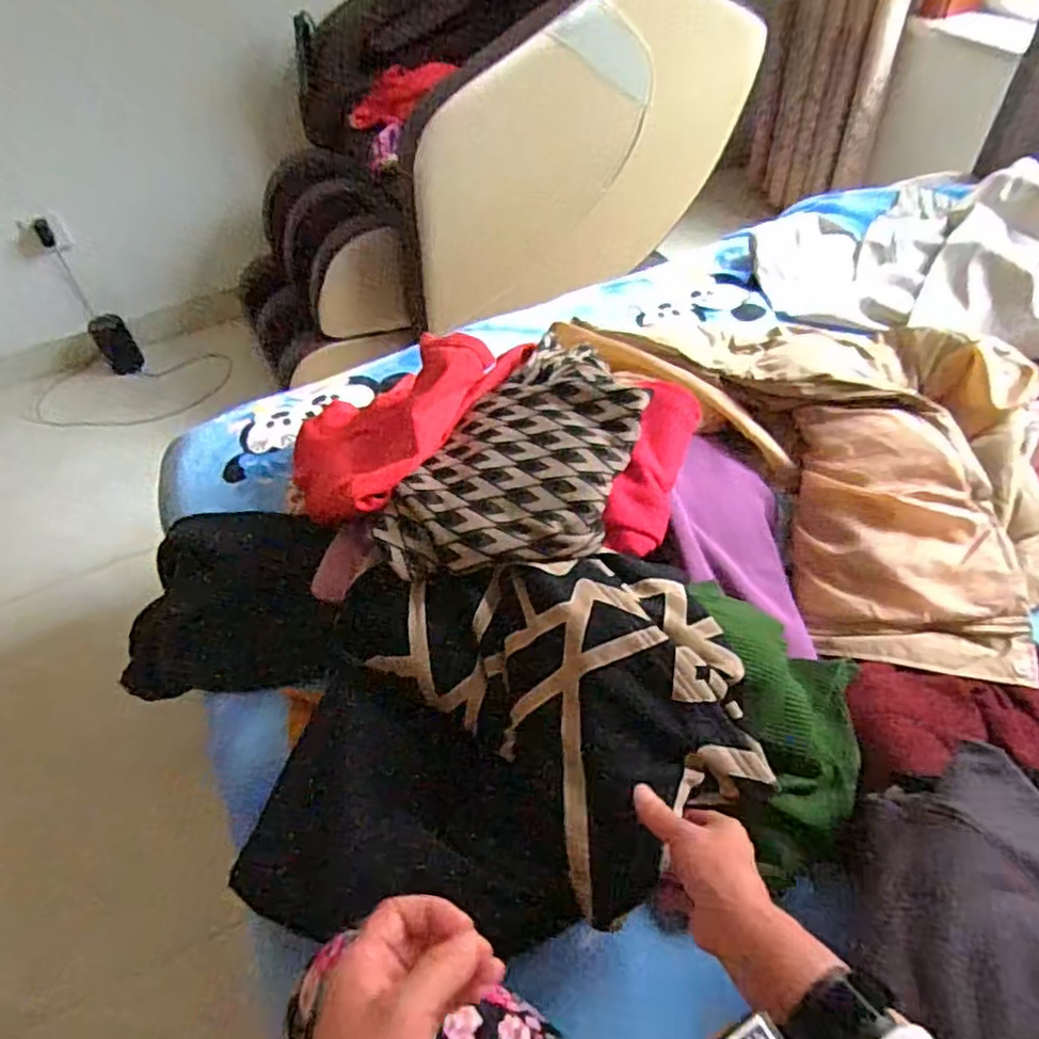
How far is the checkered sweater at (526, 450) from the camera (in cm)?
69.0
